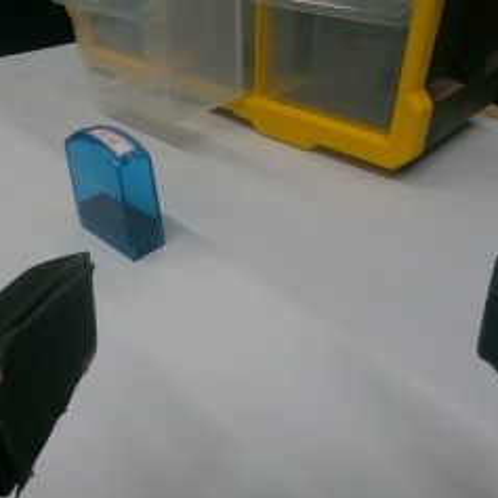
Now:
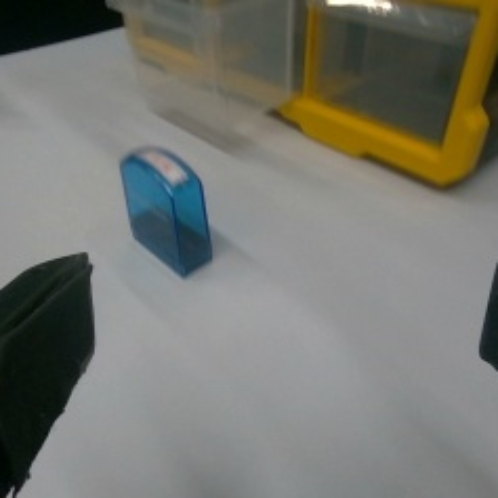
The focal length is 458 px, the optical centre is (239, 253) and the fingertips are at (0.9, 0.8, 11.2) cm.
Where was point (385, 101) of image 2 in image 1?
[334, 94]
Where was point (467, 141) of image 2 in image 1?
[413, 124]
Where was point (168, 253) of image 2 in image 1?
[117, 236]
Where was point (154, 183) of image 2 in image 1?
[101, 158]
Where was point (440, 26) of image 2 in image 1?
[381, 11]
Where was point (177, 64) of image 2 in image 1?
[129, 70]
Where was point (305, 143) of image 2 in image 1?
[258, 140]
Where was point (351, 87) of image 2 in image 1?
[302, 85]
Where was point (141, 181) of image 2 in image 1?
[88, 158]
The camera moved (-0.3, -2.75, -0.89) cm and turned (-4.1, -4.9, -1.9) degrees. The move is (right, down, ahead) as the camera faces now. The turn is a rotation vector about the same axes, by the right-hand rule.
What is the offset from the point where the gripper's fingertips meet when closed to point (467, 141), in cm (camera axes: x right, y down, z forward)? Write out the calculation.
In image 1: (413, 124)
Lens distortion: small
Corrected for the turn = (413, 124) rotated by (4.1, 4.9, 1.9) degrees = (469, 89)
Disparity in y = 89 - 141 = -52 px
Pixels from centre = 89 - 253 = -164 px
Depth = (focal length * move down - pixels from centre * move ahead) / disparity = (458 * (-2.75) - (-164) * (-0.89)) / (-52) = (-1259.5 - 145.96) / (-52) = -1405.46 / (-52) = 27.0 cm
Right of the camera = (x - centre x) * depth / focal length = (467 - 239) * 27.0 / 458 = 13.4 cm
Down from the camera = (y - centre y) * depth / focal length = (141 - 253) * 27.0 / 458 = -6.6 cm
Offset = (right, down, depth) - fingertips = (13.4, -6.6, 27.0) - (0.9, 0.8, 11.2) = (12.5, -7.4, 15.8) cm
Would the fingertips close on that exact spot? no
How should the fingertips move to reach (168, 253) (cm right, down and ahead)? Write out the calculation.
In image 1: (117, 236)
Lens distortion: small
Corrected for the turn = (117, 236) rotated by (4.1, 4.9, 1.9) degrees = (159, 200)
Disparity in y = 200 - 253 = -53 px
Pixels from centre = 200 - 253 = -53 px
Depth = (focal length * move down - pixels from centre * move ahead) / disparity = (458 * (-2.75) - (-53) * (-0.89)) / (-53) = (-1259.5 - 47.17) / (-53) = -1306.67 / (-53) = 24.7 cm
Right of the camera = (x - centre x) * depth / focal length = (168 - 239) * 24.7 / 458 = -3.8 cm
Down from the camera = (y - centre y) * depth / focal length = (253 - 253) * 24.7 / 458 = 0.0 cm
Offset = (right, down, depth) - fingertips = (-3.8, 0.0, 24.7) - (0.9, 0.8, 11.2) = (-4.7, -0.8, 13.5) cm
Would the fingertips close on that exact spot? no
